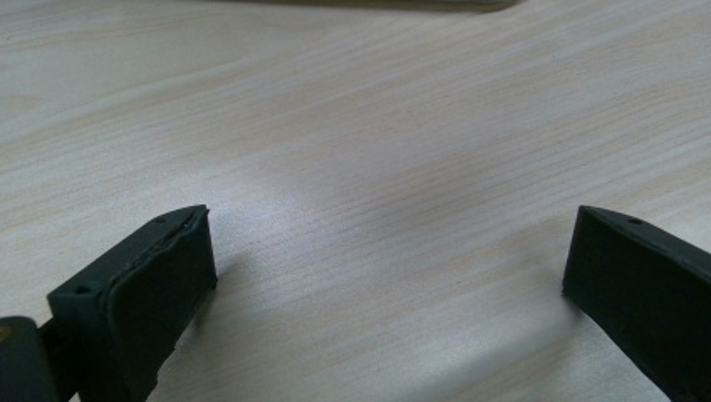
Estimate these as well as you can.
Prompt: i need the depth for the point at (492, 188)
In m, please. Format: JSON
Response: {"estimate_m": 0.112}

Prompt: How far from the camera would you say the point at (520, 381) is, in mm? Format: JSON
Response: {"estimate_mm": 89}

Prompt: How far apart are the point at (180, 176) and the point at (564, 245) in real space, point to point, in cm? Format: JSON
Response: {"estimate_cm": 11.8}

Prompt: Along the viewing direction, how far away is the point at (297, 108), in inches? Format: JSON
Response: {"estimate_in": 5.0}

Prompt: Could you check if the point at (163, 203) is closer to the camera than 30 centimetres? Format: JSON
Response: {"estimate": true}

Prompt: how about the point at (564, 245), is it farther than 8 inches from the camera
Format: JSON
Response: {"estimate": false}

